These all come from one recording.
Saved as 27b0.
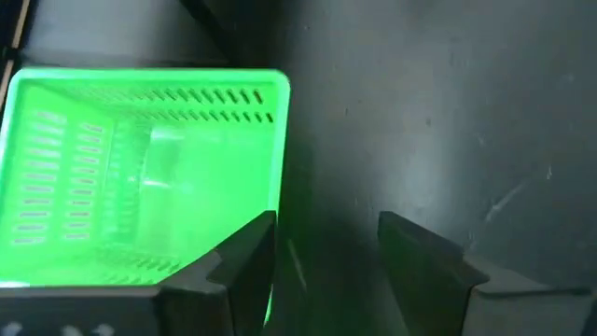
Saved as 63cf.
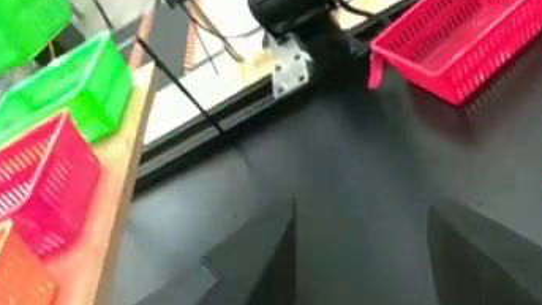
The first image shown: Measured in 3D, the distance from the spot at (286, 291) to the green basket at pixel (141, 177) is 0.13 meters.
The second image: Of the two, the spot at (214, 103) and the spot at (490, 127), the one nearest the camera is the spot at (490, 127).
